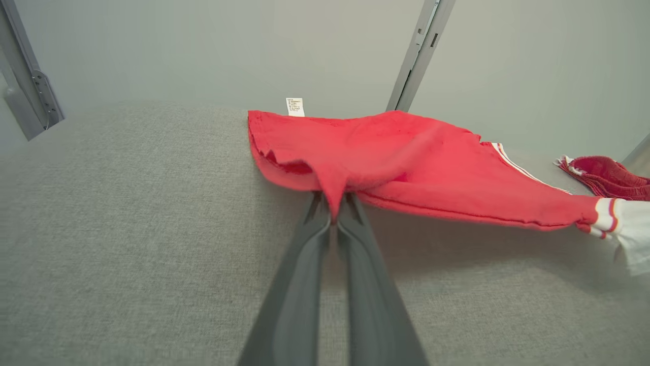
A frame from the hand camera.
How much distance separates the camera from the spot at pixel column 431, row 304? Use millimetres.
About 188 millimetres
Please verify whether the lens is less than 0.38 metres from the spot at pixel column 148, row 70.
No
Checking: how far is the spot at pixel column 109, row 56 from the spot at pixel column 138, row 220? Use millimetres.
About 666 millimetres
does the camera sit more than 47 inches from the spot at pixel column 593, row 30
No
